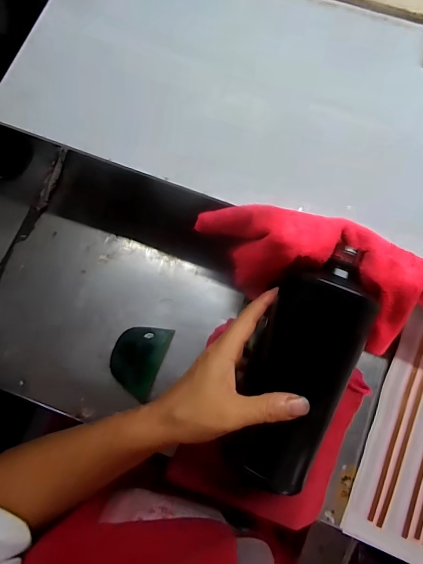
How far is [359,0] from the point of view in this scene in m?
0.349

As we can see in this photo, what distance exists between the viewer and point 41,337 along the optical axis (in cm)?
41.3

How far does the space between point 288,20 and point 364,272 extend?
0.282 m

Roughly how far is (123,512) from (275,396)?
165mm

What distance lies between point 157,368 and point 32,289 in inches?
7.15

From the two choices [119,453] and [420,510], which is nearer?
[119,453]

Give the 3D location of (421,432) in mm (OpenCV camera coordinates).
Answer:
(226, 163, 380)

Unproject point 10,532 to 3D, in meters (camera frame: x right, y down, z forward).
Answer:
(-0.150, 0.187, 0.267)

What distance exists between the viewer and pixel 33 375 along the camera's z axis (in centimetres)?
40.4

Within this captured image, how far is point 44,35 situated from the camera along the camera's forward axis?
358 mm

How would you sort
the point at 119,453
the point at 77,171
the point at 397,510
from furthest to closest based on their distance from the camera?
the point at 77,171, the point at 397,510, the point at 119,453

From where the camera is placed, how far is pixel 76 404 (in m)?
0.392

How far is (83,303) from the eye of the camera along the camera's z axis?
0.421m

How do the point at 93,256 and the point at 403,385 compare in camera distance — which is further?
the point at 93,256

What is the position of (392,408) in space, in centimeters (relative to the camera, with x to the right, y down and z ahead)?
(19.7, 13.8, 38.3)

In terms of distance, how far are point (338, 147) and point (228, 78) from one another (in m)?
0.146

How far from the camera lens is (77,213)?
495 millimetres

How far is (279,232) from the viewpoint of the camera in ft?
0.925

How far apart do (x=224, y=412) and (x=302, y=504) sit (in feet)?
0.521

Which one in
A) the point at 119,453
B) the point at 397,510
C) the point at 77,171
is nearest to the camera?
the point at 119,453

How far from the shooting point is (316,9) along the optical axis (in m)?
0.358

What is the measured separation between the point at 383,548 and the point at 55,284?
453 mm

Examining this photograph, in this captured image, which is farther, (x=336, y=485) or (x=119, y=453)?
(x=336, y=485)
